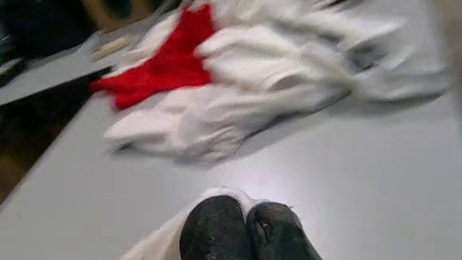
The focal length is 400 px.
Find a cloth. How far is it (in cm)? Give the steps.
Location: (172, 69)
Opposite edges: (119, 108), (214, 31)
Span in pixels = √((214 - 119)² + (108 - 31)²) = 122 px
Real span ≈ 24.4 cm
Depth = focal length · real span / span in pixels = 400 · 24.4 / 122 = 80.0 cm
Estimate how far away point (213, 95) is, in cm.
57.1
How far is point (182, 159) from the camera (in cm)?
58.3
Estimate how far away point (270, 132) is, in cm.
54.1
